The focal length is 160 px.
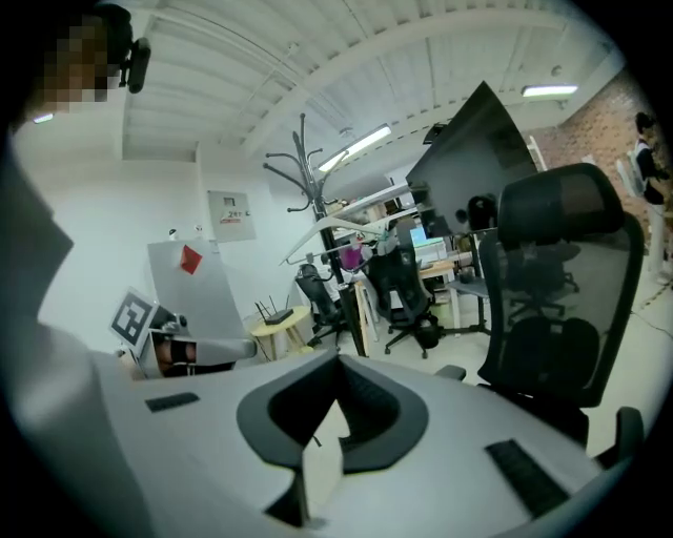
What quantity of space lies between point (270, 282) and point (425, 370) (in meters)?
1.791

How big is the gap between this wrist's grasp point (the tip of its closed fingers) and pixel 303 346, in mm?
1709

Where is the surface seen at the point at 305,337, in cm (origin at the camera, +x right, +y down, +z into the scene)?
(-41.0, 97.0, 201.9)

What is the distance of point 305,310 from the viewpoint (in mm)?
1456

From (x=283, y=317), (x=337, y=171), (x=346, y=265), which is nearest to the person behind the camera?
(x=283, y=317)

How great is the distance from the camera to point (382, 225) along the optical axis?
1.147 meters

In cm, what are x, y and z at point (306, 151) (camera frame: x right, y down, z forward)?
(-49.1, -191.5, 230.8)

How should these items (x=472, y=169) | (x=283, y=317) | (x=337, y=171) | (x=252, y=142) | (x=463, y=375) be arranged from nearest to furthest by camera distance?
1. (x=463, y=375)
2. (x=472, y=169)
3. (x=283, y=317)
4. (x=252, y=142)
5. (x=337, y=171)

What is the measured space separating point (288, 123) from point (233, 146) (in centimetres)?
78.1

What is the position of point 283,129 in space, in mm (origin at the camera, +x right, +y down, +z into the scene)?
(-696, -1813, 1674)

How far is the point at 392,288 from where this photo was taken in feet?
4.275

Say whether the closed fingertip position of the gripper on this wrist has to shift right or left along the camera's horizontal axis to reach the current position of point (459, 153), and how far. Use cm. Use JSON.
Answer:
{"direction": "right", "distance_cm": 75.2}

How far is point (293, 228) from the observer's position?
7.713 feet

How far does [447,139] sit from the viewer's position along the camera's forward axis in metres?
0.723

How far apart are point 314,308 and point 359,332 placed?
131.9 cm

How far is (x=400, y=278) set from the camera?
130.0 centimetres

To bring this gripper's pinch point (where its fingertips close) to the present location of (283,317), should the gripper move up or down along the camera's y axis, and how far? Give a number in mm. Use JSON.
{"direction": "down", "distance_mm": 403}

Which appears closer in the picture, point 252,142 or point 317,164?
point 252,142

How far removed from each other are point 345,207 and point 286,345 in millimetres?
2251

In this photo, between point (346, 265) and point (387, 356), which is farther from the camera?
point (346, 265)

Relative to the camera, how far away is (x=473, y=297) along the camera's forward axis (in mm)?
1769

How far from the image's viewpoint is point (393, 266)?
4.226ft

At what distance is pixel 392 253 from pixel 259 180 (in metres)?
1.972

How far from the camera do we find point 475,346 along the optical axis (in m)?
1.037

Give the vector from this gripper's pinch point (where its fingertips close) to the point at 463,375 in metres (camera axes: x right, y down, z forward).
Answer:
(0.393, 0.280, 0.242)

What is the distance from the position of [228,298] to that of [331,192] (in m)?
3.021
